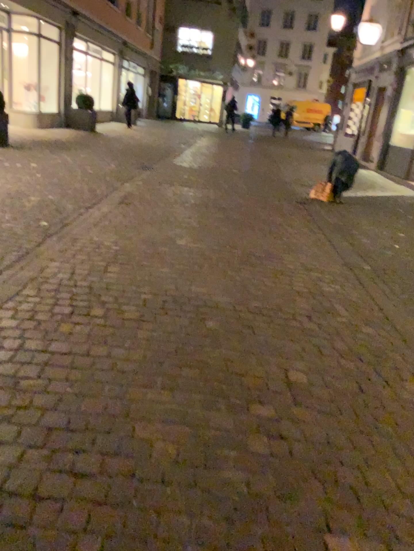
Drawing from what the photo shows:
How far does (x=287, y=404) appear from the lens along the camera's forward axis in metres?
2.13

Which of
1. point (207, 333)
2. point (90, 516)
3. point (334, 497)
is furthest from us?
point (207, 333)

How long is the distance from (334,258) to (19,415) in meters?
3.59

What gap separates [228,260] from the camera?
405 cm

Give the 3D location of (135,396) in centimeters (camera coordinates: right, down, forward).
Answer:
(-31, 57, 203)

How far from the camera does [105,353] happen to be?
234 centimetres

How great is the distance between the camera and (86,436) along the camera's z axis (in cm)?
176

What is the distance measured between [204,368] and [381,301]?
201cm

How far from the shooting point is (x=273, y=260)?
14.0ft

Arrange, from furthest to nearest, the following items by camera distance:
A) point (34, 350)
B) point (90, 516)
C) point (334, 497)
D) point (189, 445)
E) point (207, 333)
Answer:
point (207, 333)
point (34, 350)
point (189, 445)
point (334, 497)
point (90, 516)

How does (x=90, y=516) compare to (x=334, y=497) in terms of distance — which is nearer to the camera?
(x=90, y=516)

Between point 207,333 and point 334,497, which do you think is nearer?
point 334,497

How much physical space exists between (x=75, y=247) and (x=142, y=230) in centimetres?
86

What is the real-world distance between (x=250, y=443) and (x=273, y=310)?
1.40m

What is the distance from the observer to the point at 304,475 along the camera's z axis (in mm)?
1722

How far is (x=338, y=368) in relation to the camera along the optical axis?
254 cm

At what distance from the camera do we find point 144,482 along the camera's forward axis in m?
1.59

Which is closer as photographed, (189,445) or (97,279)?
(189,445)

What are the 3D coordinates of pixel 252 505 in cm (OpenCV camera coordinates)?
(16, 81, 155)

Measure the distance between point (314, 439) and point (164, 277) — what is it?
6.02 feet

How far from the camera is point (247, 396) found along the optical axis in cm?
215

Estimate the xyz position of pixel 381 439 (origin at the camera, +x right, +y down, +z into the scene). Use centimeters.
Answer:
(78, 75, 201)

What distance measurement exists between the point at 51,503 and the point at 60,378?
2.32 ft
